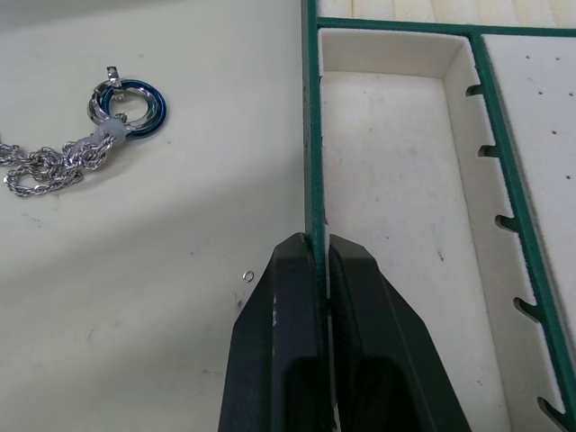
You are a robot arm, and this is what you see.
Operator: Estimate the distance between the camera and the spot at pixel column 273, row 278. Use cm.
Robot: 7
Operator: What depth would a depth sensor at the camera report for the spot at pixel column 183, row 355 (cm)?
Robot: 10
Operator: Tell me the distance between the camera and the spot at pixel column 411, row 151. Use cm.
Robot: 12
